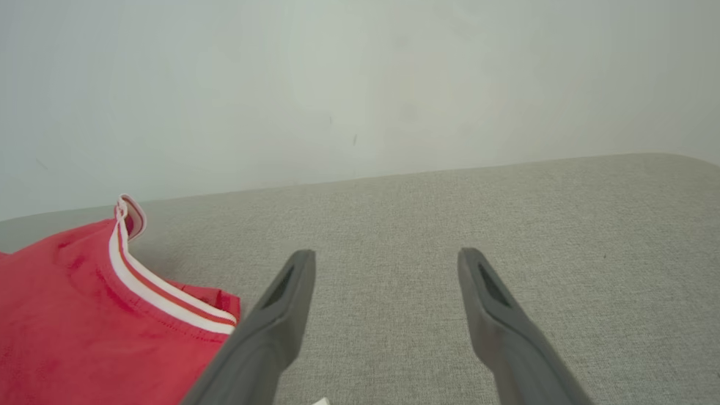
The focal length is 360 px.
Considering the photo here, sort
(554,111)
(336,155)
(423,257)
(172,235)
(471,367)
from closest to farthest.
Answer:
(471,367) → (423,257) → (172,235) → (554,111) → (336,155)

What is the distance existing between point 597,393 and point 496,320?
0.155 m

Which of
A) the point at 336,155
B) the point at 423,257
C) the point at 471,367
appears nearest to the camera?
the point at 471,367

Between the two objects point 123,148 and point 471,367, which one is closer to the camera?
point 471,367

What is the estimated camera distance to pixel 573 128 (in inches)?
20.16

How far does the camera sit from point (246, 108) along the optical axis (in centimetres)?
58.2

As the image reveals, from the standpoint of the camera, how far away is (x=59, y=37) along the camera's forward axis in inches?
22.38

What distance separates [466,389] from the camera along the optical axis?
18.9 cm

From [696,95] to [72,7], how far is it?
2.916ft

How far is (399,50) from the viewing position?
1.648 ft

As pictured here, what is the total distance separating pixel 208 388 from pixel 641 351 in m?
0.227

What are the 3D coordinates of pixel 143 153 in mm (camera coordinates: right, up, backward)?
(-369, 83, -658)

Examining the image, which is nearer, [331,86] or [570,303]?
[570,303]

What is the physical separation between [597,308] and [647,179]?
21.7 centimetres

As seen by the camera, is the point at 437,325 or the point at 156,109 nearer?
the point at 437,325

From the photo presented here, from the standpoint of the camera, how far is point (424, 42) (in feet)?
1.611

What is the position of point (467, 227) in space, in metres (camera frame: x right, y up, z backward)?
(0.097, -0.022, -0.315)

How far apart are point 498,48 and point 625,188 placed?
0.255 m

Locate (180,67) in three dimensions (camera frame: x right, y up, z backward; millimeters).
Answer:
(-261, 197, -561)

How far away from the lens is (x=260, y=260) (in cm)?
32.1

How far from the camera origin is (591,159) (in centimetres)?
40.5

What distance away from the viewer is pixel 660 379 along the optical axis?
16.8 centimetres

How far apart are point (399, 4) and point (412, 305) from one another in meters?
0.399
